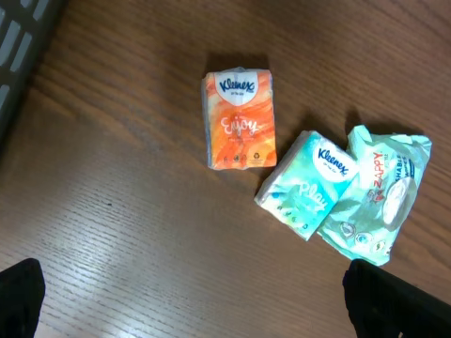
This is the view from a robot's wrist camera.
<question>Distance the end effector must still advance to draw level with the mint wipes pouch at (x=359, y=229)? (Unit: cm)</question>
<answer>Estimated 13 centimeters.</answer>
<question>From where the fingers are now, what move reaches the orange Kleenex pack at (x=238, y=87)? Give all three directions. (Unit: cm)</question>
<answer>The move is 4 centimeters to the right, 3 centimeters up and 16 centimeters forward.</answer>
<question>Estimate the left/right move needed to align the gripper with the mint wipes pouch at (x=359, y=229). (Unit: cm)</question>
<answer>From here, 14 centimeters to the right.</answer>
